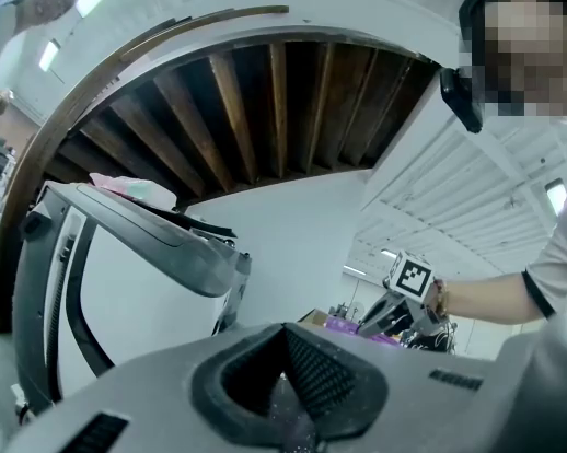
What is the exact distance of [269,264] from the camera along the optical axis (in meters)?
1.504

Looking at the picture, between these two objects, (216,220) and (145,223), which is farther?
(216,220)

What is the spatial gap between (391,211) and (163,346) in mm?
3017

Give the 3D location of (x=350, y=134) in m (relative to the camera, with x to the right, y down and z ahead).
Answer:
(0.607, -0.849, 1.364)

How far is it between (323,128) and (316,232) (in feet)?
3.065

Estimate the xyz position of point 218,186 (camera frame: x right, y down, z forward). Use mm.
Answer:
(-649, -409, 1586)

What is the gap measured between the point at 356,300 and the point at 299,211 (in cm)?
451.7

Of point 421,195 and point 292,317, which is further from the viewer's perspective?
point 421,195

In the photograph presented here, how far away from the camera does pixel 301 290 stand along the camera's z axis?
146.4 centimetres

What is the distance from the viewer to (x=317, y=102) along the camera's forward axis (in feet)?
3.001

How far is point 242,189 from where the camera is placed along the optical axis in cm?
164.0

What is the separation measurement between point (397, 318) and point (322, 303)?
52.94 inches

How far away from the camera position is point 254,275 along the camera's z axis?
1.474m

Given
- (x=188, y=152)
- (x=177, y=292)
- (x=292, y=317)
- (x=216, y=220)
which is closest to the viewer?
(x=177, y=292)

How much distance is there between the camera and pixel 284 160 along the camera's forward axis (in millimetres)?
1480

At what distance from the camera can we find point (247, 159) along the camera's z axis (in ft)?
4.328

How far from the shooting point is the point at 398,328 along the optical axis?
25.4cm
